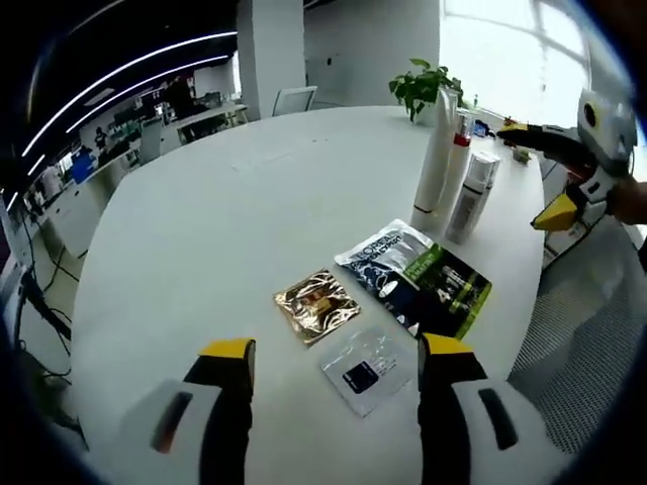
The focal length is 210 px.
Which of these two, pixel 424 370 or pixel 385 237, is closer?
pixel 424 370

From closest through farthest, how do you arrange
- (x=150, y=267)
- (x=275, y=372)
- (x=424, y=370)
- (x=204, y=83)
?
1. (x=424, y=370)
2. (x=275, y=372)
3. (x=150, y=267)
4. (x=204, y=83)

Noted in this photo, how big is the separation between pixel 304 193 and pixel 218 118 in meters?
2.750

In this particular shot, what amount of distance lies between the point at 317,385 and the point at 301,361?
2.6cm

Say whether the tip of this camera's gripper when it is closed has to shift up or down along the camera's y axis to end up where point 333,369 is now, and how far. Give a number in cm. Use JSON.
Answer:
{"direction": "down", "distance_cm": 5.5}

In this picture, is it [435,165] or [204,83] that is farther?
[204,83]

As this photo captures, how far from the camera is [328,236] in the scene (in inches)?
10.63

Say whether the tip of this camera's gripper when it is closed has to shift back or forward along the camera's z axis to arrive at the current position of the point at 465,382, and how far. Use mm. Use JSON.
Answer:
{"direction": "back", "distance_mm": 69}

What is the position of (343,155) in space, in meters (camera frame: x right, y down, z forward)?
(0.036, -0.205, 0.479)

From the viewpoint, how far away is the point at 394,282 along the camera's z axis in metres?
0.211

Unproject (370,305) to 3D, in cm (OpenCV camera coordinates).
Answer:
(4.1, 6.2, 19.8)

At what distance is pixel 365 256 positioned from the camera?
9.50 inches

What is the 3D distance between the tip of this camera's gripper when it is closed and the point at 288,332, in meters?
0.071

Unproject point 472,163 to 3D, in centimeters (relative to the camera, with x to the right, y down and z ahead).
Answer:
(16.6, -9.0, 19.1)

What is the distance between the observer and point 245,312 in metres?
0.192

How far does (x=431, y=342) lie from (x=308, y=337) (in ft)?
0.376

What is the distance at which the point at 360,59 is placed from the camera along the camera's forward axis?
6.945 ft

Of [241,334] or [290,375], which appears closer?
[290,375]

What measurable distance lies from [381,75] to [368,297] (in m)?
2.979

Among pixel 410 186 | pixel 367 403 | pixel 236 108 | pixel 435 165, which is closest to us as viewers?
pixel 367 403

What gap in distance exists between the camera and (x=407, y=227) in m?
0.275

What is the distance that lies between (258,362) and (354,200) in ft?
0.864

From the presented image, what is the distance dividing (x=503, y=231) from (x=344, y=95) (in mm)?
3251

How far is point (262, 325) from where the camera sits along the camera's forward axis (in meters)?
0.183

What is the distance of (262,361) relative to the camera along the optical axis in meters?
0.158

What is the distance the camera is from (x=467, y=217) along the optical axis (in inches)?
8.86

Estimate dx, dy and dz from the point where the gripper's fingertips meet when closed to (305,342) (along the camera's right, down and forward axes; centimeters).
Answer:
(-1.7, 3.8, 4.8)
